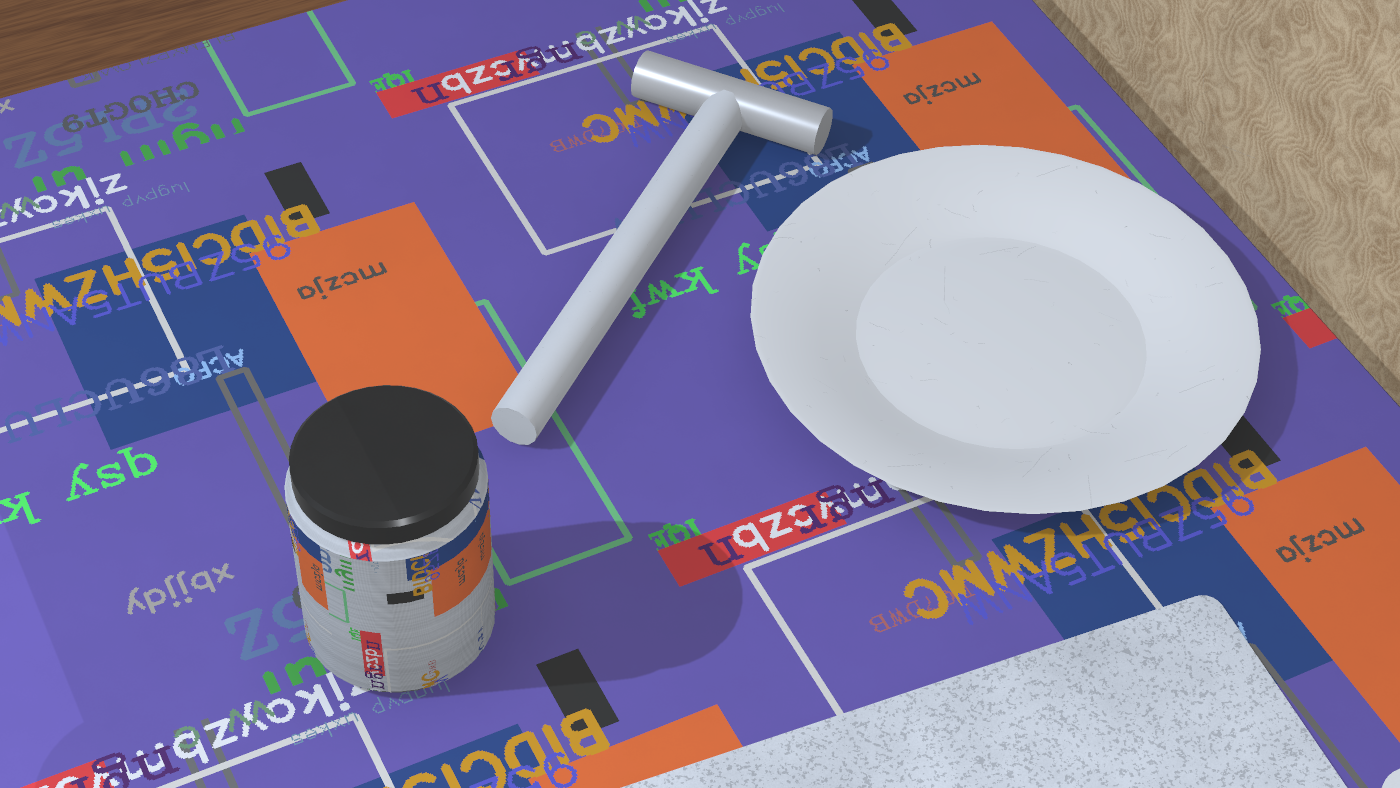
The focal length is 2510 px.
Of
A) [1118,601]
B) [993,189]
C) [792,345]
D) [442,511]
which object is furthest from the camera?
[993,189]

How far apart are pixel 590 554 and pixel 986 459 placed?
0.656 feet

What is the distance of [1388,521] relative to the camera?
1.215 metres

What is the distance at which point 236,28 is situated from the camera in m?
2.887

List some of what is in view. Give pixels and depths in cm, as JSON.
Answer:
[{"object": "plate", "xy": [1005, 329], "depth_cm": 128.8}, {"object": "hammer", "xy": [652, 219], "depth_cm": 130.6}]

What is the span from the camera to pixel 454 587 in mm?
1087

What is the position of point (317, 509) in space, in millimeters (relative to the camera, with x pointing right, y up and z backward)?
(-160, -48, -1049)

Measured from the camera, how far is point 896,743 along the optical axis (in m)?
1.119

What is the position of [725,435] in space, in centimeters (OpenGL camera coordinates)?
(1.3, -2.1, -124.0)

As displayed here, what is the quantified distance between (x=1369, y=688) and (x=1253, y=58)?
1.211 ft

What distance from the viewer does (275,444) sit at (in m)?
1.228

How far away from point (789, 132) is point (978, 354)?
17.8 centimetres

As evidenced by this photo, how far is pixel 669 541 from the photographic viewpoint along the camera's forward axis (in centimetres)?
119.4

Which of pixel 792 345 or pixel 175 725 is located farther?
pixel 792 345

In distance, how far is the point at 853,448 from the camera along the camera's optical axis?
3.978 feet

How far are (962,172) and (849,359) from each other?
0.477ft

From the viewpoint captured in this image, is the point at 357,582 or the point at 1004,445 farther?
the point at 1004,445

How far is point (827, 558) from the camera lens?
1.190 metres
